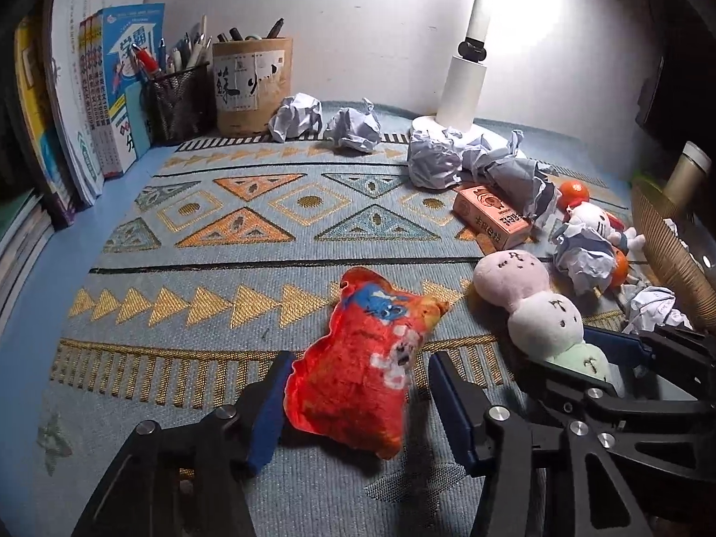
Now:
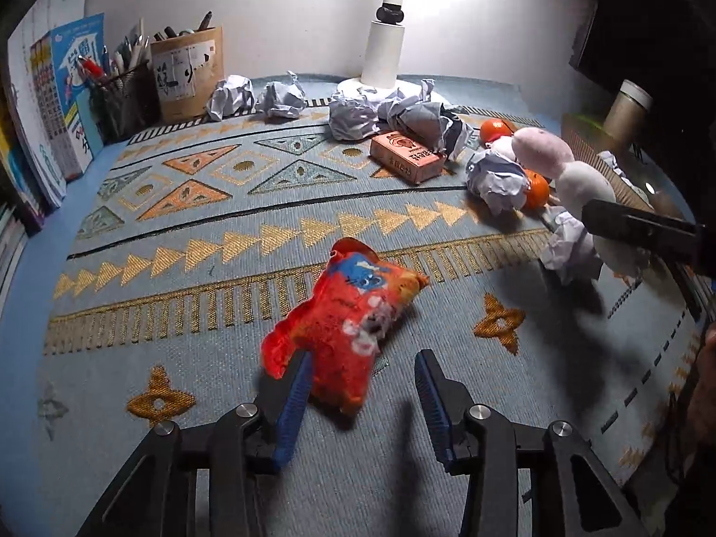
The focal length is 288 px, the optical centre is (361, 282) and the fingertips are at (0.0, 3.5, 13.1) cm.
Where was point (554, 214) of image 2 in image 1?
[629, 295]
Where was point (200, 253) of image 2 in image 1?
[252, 307]
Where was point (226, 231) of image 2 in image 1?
[287, 283]
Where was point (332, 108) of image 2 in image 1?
[415, 148]
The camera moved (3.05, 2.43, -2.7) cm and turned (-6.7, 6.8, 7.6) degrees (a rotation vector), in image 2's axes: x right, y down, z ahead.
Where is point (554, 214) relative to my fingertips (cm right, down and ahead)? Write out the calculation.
In image 1: (629, 295)
Lens distortion: too large to triangulate
Depth by eye ≈ 22.3 cm
Right of the camera ≈ 18.4 cm
Down from the camera ≈ -6.4 cm
From the fingertips = (right, down, depth) - fingertips = (18.4, -6.4, 22.3) - (0.0, 3.5, 13.1) = (18.4, -9.9, 9.2) cm
Is that point where the fingertips would close? no
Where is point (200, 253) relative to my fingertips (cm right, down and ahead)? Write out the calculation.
In image 1: (252, 307)
Lens distortion: too large to triangulate
Depth by eye ≈ 16.6 cm
Right of the camera ≈ -10.4 cm
Down from the camera ≈ -1.9 cm
From the fingertips = (right, down, depth) - fingertips = (-10.4, -1.9, 16.6) - (0.0, 3.5, 13.1) = (-10.4, -5.4, 3.5) cm
Is that point where the fingertips would close? no
